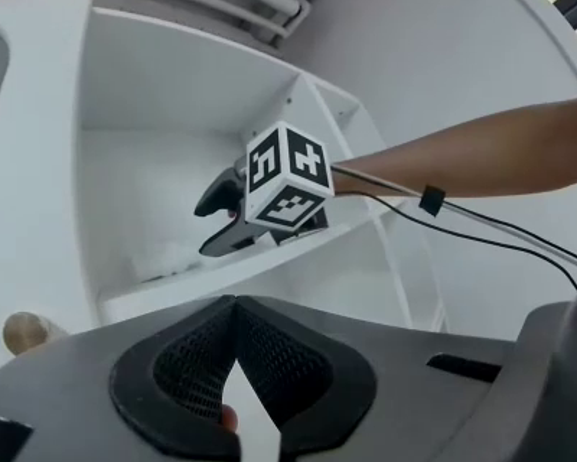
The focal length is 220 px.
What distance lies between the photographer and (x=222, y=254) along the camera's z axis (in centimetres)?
28.0

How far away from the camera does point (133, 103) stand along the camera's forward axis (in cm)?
26.9

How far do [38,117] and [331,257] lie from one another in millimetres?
474

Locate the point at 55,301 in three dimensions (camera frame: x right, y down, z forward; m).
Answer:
(-0.108, 0.042, 0.069)

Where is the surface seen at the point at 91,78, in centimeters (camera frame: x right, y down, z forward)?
(-27.4, -21.4, 18.0)

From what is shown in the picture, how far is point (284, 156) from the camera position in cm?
17.4

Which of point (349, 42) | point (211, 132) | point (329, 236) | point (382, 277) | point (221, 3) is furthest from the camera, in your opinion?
point (349, 42)

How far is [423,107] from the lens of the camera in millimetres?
787

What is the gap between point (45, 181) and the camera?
70 mm

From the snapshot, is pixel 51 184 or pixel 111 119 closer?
pixel 51 184

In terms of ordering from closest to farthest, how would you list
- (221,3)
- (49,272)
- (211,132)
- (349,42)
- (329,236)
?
(49,272) → (329,236) → (211,132) → (221,3) → (349,42)

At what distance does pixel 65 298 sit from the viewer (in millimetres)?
73

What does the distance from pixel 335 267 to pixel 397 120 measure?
30.55 inches

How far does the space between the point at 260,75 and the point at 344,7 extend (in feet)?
3.259

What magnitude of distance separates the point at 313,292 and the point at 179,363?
1.516ft

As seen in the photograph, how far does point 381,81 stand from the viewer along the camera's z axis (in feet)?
2.773

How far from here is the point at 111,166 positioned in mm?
293

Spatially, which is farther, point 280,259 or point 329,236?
point 329,236

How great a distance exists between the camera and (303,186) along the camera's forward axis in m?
0.181

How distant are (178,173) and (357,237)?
0.369 meters

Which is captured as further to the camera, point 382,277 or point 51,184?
point 382,277

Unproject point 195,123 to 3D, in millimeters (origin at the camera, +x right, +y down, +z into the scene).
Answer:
(-196, -234, 406)

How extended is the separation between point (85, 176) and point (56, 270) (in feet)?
1.007
